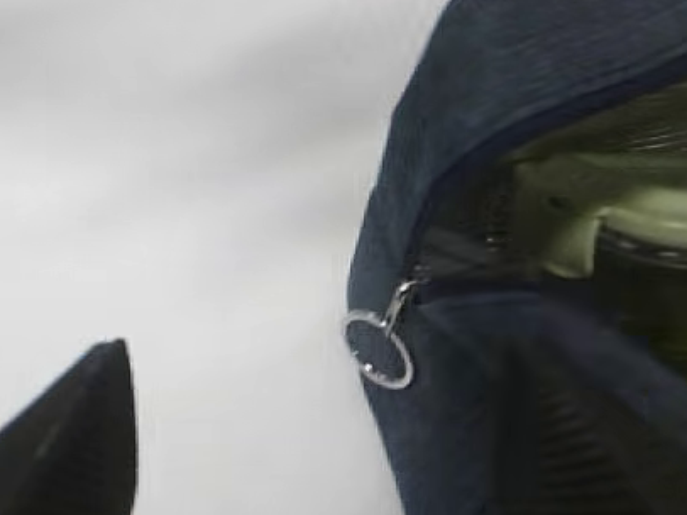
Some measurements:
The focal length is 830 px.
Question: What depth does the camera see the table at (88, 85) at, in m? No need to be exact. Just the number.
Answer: 0.44

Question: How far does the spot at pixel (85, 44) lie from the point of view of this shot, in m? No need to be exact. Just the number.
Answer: 0.46

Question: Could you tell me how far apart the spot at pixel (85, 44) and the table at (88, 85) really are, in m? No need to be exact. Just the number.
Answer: 0.03

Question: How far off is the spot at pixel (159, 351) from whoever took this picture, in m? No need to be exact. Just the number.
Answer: 0.34

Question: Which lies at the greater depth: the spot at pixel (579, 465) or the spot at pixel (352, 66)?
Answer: spot at pixel (352, 66)

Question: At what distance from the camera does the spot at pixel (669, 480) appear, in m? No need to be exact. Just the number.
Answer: 0.08

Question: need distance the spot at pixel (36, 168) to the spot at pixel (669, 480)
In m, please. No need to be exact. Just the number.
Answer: 0.37

